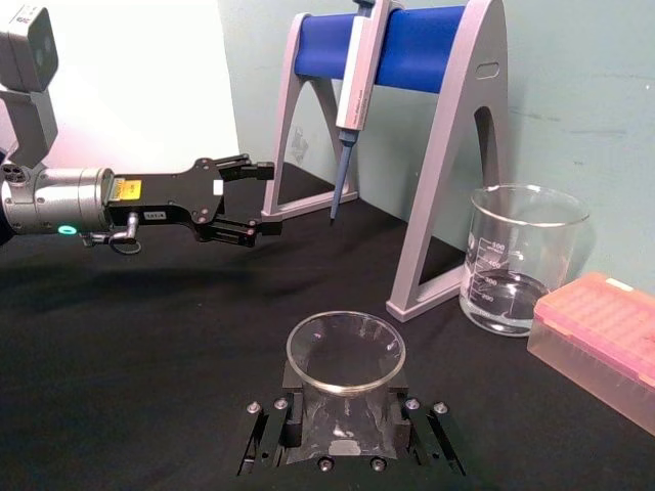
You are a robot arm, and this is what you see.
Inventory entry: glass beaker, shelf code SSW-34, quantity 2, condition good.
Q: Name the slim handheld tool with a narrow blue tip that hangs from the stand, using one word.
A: Pipette
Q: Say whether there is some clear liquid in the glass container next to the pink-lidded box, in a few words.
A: Yes, there is some.
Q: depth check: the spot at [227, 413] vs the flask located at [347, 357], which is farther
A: spot at [227, 413]
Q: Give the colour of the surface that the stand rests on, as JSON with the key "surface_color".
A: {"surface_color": "black"}
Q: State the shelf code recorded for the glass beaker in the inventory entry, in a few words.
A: SSW-34
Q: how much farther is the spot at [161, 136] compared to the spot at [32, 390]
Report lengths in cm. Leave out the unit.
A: 65.2
